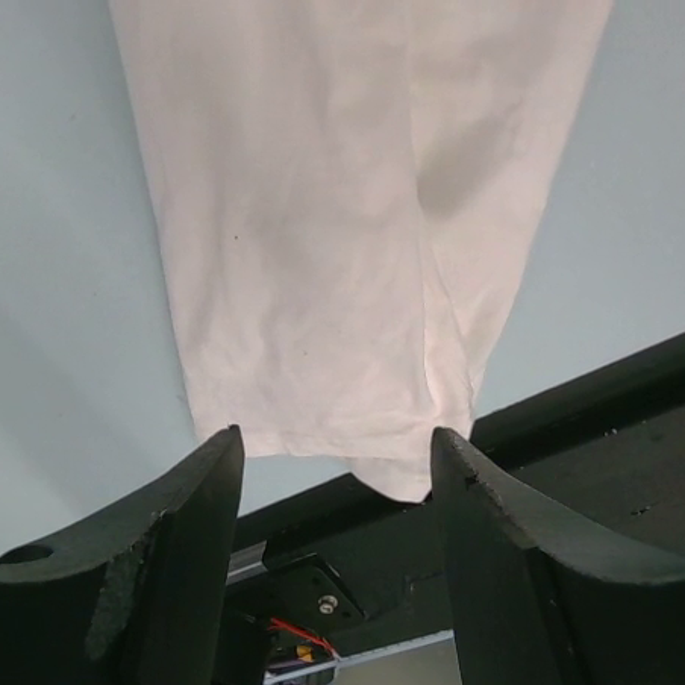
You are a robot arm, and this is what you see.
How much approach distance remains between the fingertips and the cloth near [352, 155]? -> Approximately 170 mm
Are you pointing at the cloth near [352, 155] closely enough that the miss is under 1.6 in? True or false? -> True
